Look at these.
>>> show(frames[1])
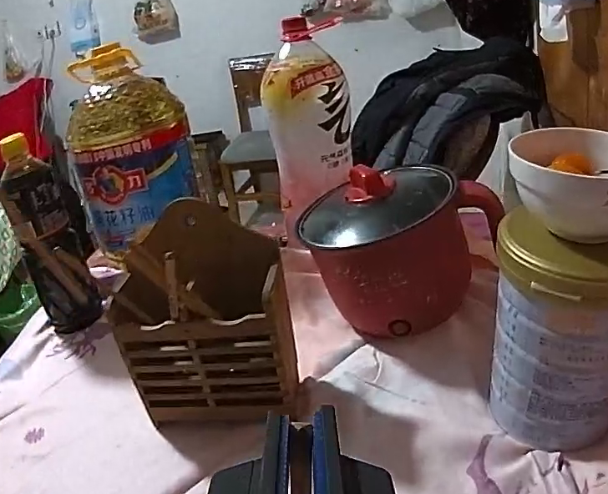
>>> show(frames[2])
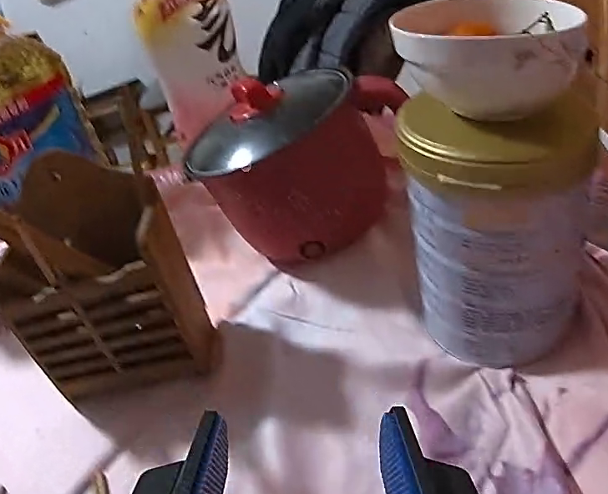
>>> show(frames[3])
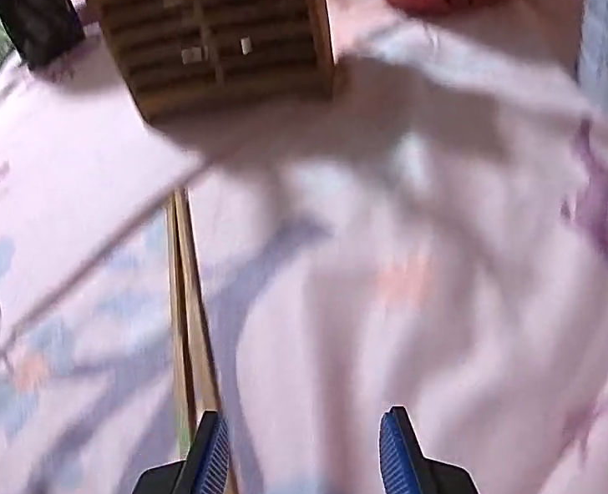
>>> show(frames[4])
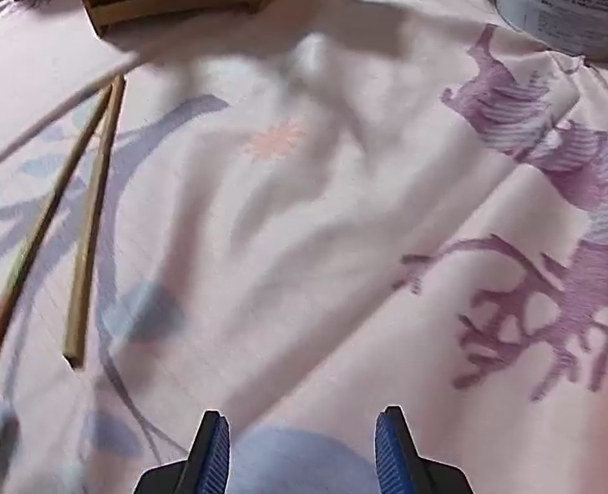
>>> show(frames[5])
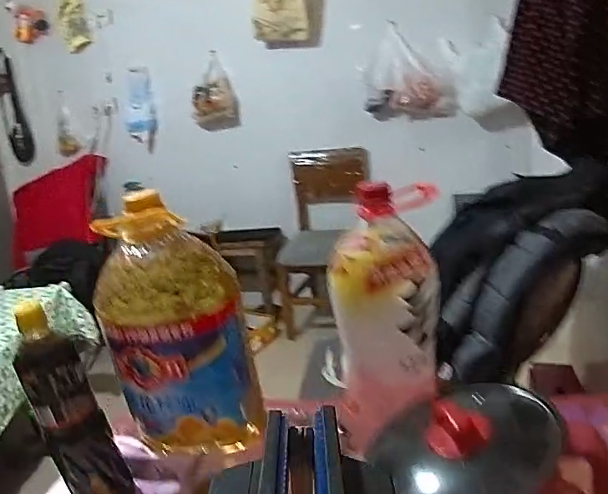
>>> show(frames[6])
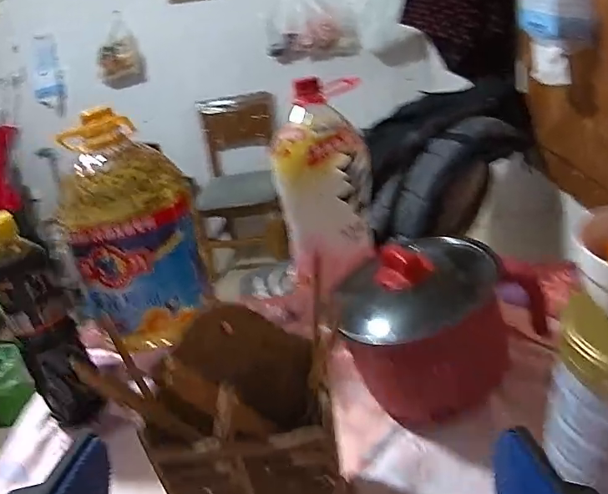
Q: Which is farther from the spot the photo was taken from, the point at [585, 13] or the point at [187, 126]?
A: the point at [187, 126]
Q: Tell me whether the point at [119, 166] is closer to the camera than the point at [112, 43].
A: yes
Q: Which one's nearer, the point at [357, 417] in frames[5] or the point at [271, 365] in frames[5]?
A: the point at [357, 417] in frames[5]
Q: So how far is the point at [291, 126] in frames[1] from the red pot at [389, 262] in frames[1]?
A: 221 millimeters
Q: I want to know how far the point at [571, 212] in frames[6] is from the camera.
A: 983 millimeters
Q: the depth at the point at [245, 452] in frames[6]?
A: 352 millimeters
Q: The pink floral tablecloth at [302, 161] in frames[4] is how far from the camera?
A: 250 millimeters
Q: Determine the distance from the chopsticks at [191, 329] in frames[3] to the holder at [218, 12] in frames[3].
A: 195 millimeters
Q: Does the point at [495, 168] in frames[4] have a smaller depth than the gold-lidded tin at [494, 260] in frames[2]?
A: yes
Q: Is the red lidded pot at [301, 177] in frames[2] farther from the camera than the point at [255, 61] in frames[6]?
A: no
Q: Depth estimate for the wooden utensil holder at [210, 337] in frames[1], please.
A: 413 millimeters
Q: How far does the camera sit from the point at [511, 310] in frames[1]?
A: 357 millimeters
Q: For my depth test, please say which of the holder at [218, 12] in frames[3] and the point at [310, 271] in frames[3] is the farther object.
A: the holder at [218, 12] in frames[3]
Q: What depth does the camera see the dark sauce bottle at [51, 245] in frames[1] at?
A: 588 millimeters
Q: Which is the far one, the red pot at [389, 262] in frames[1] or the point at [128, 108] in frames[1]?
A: the point at [128, 108] in frames[1]
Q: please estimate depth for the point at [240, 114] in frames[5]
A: 2520 millimeters
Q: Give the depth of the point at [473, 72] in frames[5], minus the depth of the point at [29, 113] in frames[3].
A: 1694 millimeters
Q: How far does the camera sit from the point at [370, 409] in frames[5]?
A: 507 millimeters
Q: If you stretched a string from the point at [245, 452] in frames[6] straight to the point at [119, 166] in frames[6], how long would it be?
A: 361 millimeters
